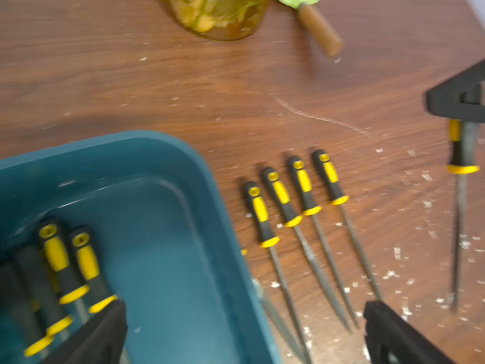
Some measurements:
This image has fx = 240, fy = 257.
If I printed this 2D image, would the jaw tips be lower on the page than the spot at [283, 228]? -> Yes
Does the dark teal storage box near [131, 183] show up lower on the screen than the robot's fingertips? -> No
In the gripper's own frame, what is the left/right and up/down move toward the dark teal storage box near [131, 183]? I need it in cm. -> 10.0 centimetres to the left, 2.5 centimetres down
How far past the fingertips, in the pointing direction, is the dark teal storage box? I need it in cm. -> Around 12.9 centimetres
